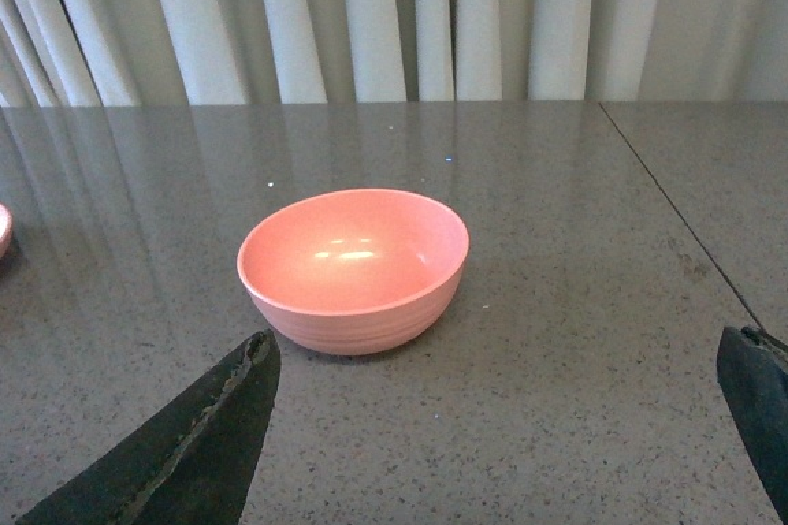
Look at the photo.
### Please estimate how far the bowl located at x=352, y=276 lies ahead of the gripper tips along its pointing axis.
23.1 cm

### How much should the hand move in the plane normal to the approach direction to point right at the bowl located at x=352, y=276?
Left: 6.8 cm, down: 15.3 cm

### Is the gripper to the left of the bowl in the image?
Nope

